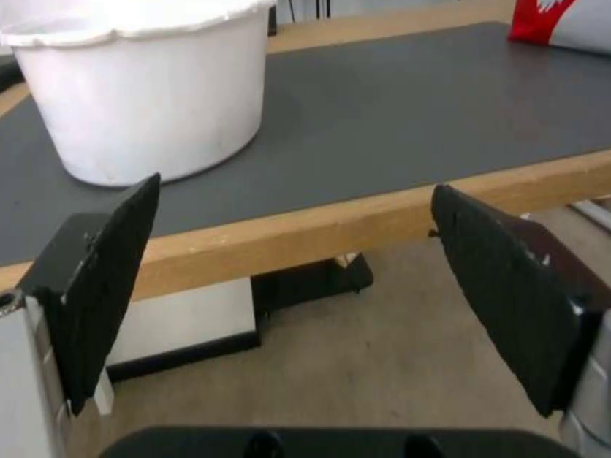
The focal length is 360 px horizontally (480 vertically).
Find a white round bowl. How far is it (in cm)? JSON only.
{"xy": [143, 85], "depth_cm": 24.8}
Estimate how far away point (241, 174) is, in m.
0.30
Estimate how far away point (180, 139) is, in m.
0.28
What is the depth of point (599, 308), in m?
0.07
